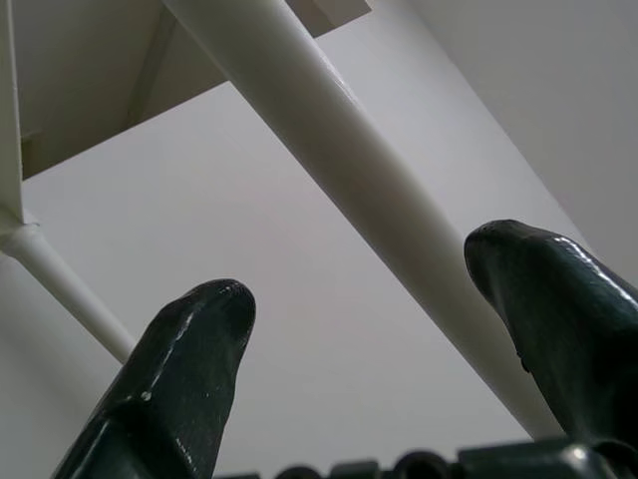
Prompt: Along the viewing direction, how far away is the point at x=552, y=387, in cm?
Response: Around 7.3 centimeters

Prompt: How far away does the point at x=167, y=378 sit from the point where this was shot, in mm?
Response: Around 63 millimeters

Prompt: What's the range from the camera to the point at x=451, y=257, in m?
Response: Around 0.102 meters

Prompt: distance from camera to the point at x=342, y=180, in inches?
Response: Around 3.9 inches

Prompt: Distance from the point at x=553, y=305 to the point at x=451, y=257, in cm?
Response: Around 3.5 centimeters

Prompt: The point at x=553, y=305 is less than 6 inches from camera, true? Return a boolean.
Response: True

